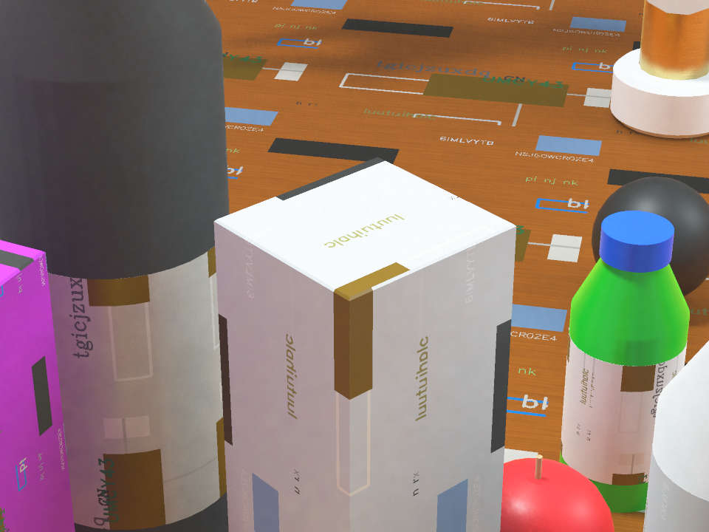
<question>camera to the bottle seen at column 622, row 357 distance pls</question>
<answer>69.8 cm</answer>
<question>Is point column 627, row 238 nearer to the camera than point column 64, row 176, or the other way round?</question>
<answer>Point column 64, row 176</answer>
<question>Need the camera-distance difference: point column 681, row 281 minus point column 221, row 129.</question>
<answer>24.3 cm</answer>
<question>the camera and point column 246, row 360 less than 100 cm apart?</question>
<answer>Yes</answer>
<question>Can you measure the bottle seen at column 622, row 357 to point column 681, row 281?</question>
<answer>17.5 cm</answer>
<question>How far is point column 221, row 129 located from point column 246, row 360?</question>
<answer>9.1 cm</answer>
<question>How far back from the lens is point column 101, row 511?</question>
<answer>66.0 cm</answer>
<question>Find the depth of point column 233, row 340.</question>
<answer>58.5 cm</answer>
